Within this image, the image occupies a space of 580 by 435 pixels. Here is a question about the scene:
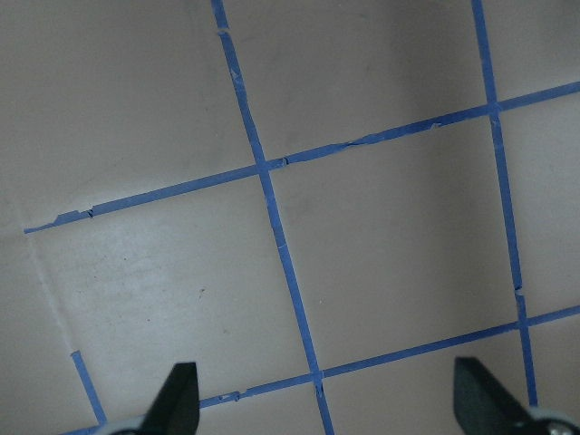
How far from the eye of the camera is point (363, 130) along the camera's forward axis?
42.1 cm

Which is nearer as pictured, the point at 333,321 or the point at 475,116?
the point at 475,116

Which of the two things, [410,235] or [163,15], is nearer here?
[163,15]

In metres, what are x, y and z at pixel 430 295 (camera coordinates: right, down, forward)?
(0.152, 0.086, 0.460)

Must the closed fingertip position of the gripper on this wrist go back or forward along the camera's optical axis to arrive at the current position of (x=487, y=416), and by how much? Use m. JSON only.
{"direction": "back", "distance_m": 0.040}

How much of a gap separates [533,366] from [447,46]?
368mm

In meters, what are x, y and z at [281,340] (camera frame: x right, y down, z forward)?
(-0.012, 0.135, 0.465)

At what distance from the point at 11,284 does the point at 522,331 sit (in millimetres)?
558

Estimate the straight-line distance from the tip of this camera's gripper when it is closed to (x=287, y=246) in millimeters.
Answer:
285

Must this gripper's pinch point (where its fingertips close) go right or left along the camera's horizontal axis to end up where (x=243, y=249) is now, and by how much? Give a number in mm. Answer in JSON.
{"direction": "left", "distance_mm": 63}

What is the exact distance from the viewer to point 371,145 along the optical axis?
42.4cm

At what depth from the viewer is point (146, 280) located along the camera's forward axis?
1.460 ft

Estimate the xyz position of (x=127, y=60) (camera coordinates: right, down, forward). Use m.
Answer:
(-0.156, -0.149, 0.399)

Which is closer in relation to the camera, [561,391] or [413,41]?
[413,41]

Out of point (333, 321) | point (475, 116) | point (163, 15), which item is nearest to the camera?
point (163, 15)

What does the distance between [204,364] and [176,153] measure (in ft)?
0.763

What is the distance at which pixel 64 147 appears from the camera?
414mm

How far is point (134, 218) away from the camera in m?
0.431

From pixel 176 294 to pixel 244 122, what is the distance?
7.63 inches

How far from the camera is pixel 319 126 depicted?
41.8 cm

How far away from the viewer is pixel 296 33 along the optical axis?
1.311 ft

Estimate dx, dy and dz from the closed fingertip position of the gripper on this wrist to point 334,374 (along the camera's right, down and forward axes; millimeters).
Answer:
(37, 120, 316)

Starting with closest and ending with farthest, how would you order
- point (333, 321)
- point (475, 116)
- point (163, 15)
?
point (163, 15) → point (475, 116) → point (333, 321)

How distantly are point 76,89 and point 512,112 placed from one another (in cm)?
42.8

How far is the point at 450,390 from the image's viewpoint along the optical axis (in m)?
0.486

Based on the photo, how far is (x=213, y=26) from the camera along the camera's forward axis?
1.299 ft

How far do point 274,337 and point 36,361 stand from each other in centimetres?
26.1
